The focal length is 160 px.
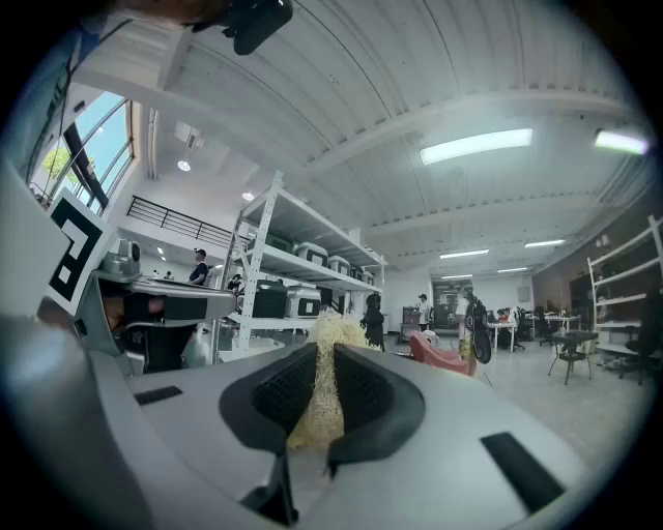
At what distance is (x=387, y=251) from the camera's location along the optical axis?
4.451 meters

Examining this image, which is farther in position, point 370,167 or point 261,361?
point 370,167

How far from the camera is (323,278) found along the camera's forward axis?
5.659 ft

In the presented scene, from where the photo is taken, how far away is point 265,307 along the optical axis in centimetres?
96.9

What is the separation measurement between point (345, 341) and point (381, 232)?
3.331 metres

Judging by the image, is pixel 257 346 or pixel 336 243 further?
pixel 336 243

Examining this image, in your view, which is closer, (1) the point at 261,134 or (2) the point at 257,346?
(2) the point at 257,346

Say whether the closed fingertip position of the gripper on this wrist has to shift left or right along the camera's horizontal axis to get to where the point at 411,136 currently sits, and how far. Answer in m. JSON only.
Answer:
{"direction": "right", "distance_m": 0.926}

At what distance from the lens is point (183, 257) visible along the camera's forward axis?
4.671m

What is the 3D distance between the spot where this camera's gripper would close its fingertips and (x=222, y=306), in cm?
11.0

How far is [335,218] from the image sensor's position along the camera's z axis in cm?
294.7

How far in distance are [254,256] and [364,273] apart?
160.9 centimetres

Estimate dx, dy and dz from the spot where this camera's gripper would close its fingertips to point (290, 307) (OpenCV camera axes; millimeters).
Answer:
(-278, 258, 1089)

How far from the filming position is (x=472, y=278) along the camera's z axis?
456.9 cm

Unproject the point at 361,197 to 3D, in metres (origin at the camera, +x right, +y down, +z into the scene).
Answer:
(0.566, -1.185, 2.434)

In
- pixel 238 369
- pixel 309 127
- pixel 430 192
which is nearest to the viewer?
pixel 238 369

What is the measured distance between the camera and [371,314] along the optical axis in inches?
63.46

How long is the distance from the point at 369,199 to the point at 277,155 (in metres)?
1.579

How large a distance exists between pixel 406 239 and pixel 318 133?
3.166 meters

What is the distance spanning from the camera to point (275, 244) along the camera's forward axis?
1118mm

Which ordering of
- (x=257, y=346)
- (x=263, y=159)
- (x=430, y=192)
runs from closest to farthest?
(x=257, y=346) < (x=263, y=159) < (x=430, y=192)

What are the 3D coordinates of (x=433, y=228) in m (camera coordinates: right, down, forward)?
(2.308, -0.873, 2.956)

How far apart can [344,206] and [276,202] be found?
1900mm

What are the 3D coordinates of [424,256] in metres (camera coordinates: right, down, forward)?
(3.000, -0.379, 4.371)

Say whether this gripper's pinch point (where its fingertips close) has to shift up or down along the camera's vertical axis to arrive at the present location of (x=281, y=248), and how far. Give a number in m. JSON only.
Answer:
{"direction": "up", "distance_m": 0.201}

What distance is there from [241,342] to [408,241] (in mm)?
4093

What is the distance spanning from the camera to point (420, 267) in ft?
17.311
